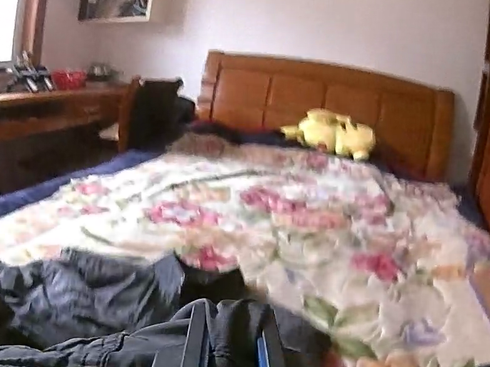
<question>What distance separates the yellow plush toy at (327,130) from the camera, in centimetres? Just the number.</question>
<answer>193</answer>
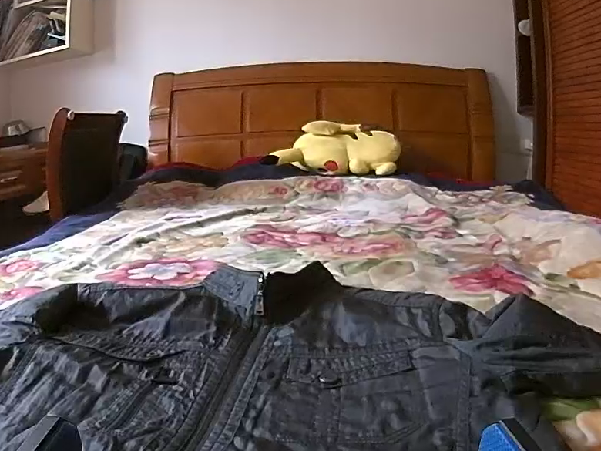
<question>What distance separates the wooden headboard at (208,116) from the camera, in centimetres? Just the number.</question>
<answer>186</answer>
